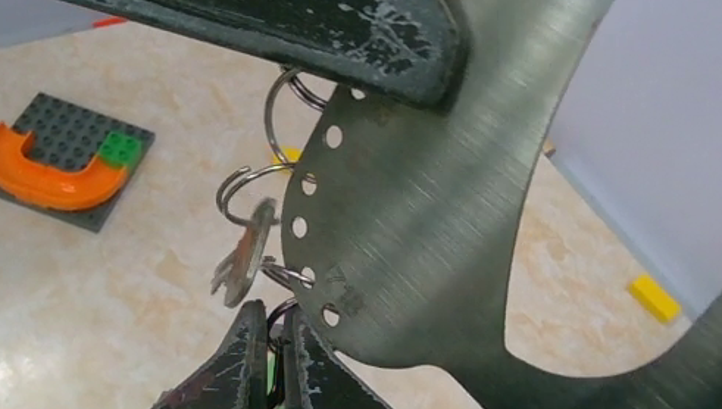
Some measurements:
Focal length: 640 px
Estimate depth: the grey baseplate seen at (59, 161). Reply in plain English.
Its depth is about 57.9 cm.

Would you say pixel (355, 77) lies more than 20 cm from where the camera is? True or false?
false

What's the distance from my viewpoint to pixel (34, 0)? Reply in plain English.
Around 68.9 cm.

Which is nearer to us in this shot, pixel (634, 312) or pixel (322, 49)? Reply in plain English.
It's pixel (322, 49).

